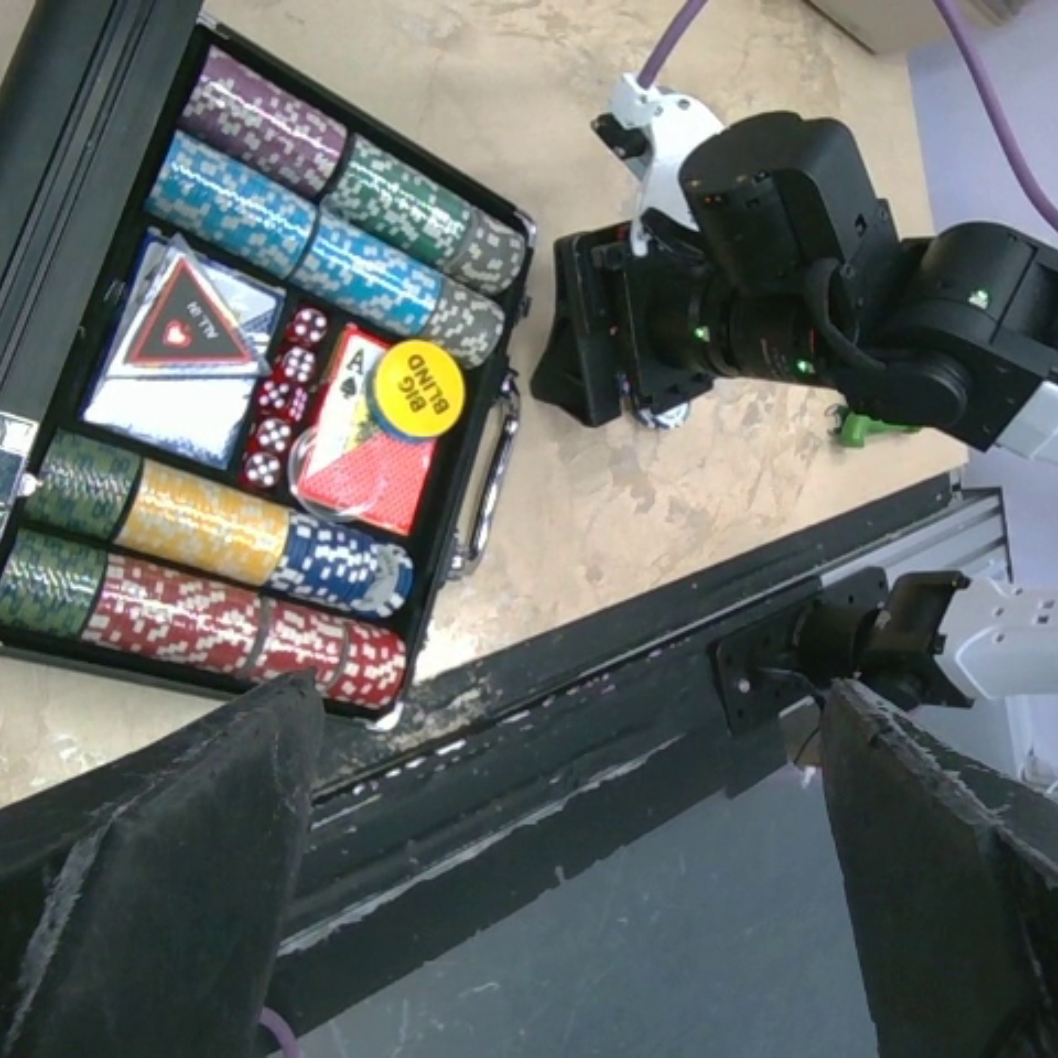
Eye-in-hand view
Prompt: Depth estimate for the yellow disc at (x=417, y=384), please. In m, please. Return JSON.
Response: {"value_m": 0.488}

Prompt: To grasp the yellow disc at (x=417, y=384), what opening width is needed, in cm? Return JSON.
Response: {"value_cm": 4.8}

